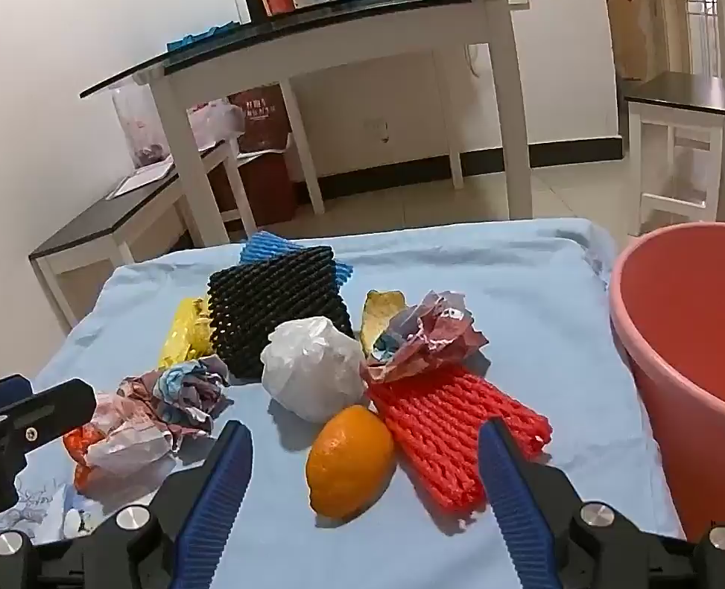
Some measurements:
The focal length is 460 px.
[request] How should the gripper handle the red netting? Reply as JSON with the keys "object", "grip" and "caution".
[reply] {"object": "red netting", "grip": "pinch a free edge or fold and lift straight up", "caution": "it is soft and lies against other items, so lift slowly to avoid dragging them along"}
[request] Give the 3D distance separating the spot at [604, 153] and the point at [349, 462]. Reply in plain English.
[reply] The estimated distance from the point at [349, 462] to the spot at [604, 153] is 215.0 cm.
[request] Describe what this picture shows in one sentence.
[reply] A gripper's two fingers reach toward an orange, coloured foam nets and crumpled wrappers on a light blue cloth, with a pink bin to the right and black-topped white furniture behind.
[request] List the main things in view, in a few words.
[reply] Orange fruit, foam netting, crumpled wrappers, white plastic ball, pink bin, tables
